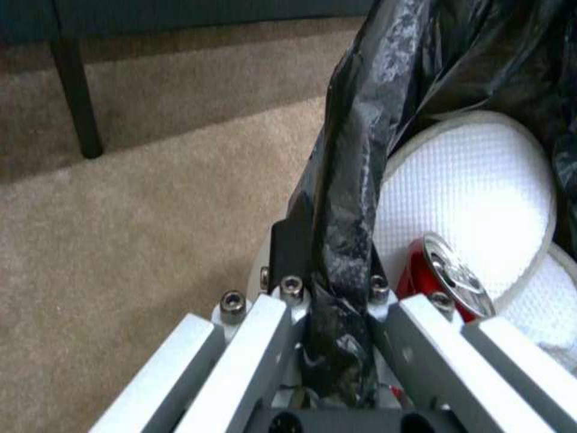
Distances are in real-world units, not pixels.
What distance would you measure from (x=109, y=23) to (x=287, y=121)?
1.197 ft

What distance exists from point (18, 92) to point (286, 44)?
0.472 m

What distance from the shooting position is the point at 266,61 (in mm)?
616

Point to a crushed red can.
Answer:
(448,282)

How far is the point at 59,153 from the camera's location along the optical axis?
0.405 metres

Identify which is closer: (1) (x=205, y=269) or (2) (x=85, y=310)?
(2) (x=85, y=310)

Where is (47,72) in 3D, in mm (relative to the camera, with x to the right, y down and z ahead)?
(-353, -155, 430)

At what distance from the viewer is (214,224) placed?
46.6cm

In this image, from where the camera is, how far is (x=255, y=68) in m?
0.596

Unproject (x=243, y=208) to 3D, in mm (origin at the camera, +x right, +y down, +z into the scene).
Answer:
(-75, -6, 495)

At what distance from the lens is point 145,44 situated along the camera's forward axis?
1.674 feet

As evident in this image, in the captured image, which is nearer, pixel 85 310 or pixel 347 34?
pixel 85 310

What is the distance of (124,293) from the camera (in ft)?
1.268

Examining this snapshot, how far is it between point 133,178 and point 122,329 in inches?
6.42

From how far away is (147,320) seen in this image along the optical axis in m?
0.388

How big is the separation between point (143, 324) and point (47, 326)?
0.338 feet

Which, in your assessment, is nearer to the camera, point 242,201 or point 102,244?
point 102,244

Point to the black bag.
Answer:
(360,180)

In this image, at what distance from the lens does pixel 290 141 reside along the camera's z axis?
0.581m
